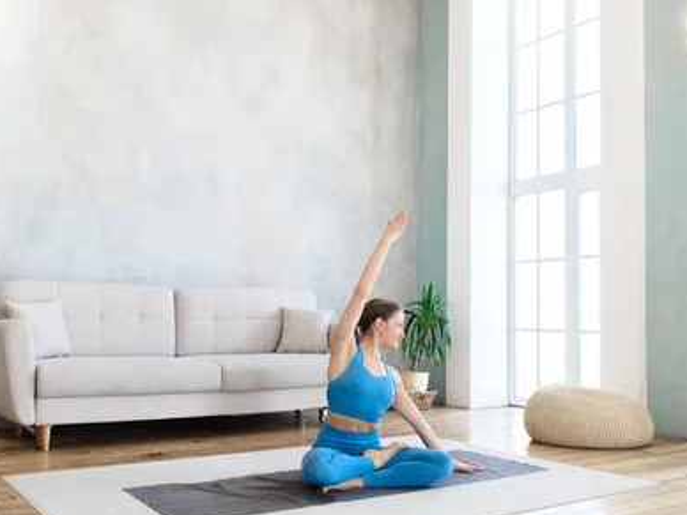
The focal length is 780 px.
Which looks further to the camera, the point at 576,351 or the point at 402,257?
the point at 402,257

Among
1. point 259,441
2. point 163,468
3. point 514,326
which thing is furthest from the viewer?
point 514,326

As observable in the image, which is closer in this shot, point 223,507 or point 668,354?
point 223,507

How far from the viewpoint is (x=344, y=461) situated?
2932 millimetres

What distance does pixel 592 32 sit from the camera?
5.57 metres

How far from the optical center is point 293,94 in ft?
19.8

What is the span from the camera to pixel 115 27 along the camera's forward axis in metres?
5.41

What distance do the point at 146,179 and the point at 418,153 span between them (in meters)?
2.37

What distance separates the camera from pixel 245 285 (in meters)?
5.74

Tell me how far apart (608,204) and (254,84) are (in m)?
2.69

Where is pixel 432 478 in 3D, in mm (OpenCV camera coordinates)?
(344, 851, 2969)

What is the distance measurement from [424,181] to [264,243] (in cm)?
157

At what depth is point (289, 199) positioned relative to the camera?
5.96 meters

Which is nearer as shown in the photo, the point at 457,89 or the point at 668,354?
the point at 668,354

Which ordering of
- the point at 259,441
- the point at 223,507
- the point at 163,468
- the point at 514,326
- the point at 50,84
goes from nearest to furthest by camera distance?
the point at 223,507 → the point at 163,468 → the point at 259,441 → the point at 50,84 → the point at 514,326

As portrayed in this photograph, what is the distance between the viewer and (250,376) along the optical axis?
458 cm

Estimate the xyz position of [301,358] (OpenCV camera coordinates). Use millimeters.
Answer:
(-255, 624, 4841)

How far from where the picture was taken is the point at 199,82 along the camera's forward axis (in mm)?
5665

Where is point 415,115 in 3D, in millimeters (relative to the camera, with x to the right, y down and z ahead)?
(610, -1195, 6685)

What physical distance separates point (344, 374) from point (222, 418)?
2593 millimetres

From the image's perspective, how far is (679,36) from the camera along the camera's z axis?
15.0 feet

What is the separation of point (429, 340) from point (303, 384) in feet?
4.92

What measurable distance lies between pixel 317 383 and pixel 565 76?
9.47 ft
